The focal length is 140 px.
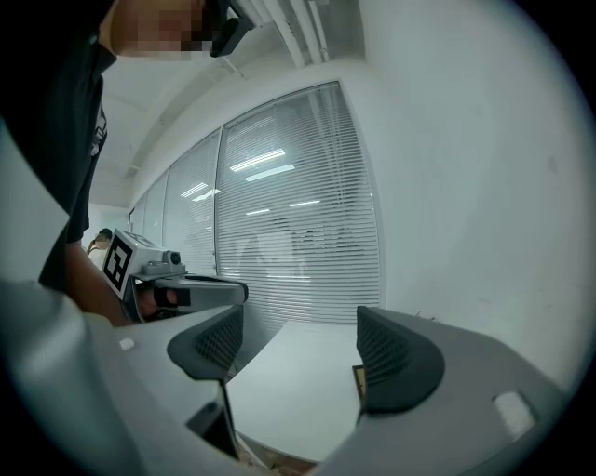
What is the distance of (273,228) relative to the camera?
0.897 metres

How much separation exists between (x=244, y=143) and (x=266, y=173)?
0.455m

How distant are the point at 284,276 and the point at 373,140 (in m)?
1.009

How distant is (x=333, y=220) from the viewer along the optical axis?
77.4cm

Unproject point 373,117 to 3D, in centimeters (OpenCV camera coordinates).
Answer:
(49.8, -79.5, 70.3)

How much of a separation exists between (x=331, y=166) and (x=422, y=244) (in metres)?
0.677

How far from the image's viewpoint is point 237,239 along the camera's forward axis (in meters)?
1.000

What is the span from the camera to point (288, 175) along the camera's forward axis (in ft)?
2.917

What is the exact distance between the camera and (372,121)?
70.6cm

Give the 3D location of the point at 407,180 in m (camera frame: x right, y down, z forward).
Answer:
(0.600, -0.311, 0.636)

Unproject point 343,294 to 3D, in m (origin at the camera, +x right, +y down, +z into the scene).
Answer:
(0.244, 0.316, 0.726)

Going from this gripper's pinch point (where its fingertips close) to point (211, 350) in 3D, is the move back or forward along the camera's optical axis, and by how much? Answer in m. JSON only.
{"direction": "back", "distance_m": 0.054}

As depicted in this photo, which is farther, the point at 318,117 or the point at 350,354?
the point at 318,117

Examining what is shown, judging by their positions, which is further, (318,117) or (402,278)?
(318,117)

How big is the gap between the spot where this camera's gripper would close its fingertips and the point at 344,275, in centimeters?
69.6

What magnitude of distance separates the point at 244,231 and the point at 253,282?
36.9 centimetres

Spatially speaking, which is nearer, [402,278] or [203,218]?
[402,278]

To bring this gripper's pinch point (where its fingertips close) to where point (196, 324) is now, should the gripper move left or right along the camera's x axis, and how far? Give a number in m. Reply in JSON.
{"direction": "left", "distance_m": 0.042}

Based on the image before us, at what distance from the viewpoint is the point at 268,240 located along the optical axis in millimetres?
904

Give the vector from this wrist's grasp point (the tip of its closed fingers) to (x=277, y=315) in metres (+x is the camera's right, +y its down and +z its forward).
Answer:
(-0.129, 0.463, 0.741)

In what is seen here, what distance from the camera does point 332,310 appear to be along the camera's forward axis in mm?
735

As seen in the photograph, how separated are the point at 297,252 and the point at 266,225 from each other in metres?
0.278

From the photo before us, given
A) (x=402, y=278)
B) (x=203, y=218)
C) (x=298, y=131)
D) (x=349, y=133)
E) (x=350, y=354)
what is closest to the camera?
(x=350, y=354)

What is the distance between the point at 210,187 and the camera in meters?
1.160

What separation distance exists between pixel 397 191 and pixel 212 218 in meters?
1.347

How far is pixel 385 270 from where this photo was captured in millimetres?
660

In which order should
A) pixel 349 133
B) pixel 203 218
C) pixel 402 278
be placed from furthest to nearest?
pixel 203 218, pixel 349 133, pixel 402 278
